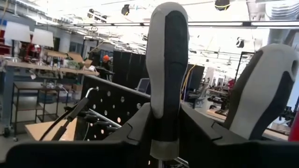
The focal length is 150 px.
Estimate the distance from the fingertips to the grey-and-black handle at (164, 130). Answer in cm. Estimated at 2.1 cm.
